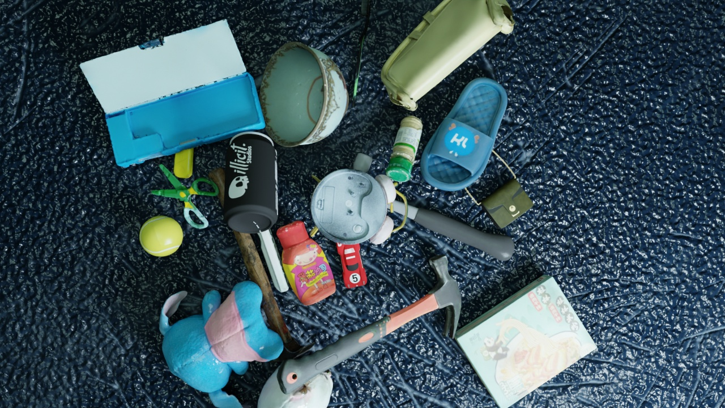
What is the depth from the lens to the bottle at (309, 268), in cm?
85.2
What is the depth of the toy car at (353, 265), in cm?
87.2
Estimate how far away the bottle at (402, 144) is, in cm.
85.6
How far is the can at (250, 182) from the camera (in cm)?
81.0
